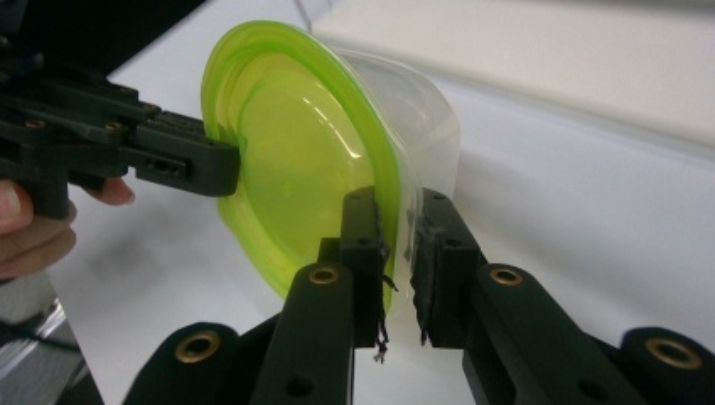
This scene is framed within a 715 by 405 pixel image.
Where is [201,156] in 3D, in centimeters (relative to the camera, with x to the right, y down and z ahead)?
(-6.2, -1.9, 14.6)

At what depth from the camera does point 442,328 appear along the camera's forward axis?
7.9 cm

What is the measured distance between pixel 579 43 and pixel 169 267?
27.9 centimetres

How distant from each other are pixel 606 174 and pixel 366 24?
19.9 cm

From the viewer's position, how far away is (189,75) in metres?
0.355

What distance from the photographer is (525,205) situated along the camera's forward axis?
18.1 cm

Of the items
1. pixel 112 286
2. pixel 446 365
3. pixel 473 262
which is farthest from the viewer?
pixel 112 286

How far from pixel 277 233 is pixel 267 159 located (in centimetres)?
3.1

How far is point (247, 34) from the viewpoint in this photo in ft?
0.380

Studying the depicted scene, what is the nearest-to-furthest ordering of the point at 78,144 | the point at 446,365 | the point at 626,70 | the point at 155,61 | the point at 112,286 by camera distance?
the point at 78,144 < the point at 446,365 < the point at 626,70 < the point at 112,286 < the point at 155,61

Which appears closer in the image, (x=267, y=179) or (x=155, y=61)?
(x=267, y=179)

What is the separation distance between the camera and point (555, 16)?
224 mm

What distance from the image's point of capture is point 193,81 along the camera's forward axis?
0.347 meters

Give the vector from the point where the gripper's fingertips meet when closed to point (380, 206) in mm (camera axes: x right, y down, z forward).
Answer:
(-2, -7, -13)

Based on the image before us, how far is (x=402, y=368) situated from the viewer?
15.8cm

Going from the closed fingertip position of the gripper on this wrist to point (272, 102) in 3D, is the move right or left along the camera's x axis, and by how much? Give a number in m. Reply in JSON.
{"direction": "left", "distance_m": 0.038}

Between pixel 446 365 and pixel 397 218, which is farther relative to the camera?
pixel 446 365

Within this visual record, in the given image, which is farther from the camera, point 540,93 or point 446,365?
point 540,93

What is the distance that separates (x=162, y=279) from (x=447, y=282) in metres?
0.207

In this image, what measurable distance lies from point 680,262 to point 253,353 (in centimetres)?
17.2

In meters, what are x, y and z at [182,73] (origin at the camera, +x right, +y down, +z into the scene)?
(-0.172, -0.129, 0.361)

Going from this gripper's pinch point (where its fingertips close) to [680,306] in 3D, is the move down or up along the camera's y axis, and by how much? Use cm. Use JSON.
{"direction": "down", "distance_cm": 3.1}

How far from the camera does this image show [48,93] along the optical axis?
157 millimetres

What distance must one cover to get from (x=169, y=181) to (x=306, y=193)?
2.43 inches

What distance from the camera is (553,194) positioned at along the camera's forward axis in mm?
179

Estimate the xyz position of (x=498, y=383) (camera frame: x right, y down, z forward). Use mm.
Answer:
(24, 31, 62)

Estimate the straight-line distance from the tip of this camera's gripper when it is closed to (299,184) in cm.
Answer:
3.9
